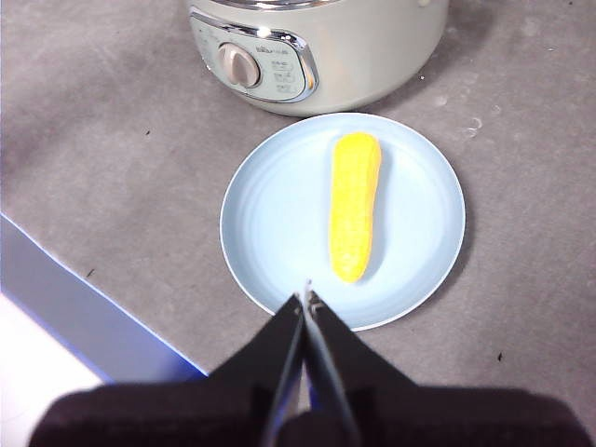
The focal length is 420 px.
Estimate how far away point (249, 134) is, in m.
0.424
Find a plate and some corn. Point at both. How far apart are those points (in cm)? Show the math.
Plate: pixel (274, 216), depth ≈ 36.9 cm
Corn: pixel (357, 153), depth ≈ 34.4 cm
Gap in the image plane ≈ 8.7 cm
Depth gap = 36.9 - 34.4 = 2.5 cm
Straight-line distance = √(gap in the image plane² + depth gap²) = √(8.7² + 2.5²) = 9.1 cm
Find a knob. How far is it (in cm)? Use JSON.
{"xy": [240, 67], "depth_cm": 34.1}
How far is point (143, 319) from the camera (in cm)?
35.5
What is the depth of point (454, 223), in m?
0.327
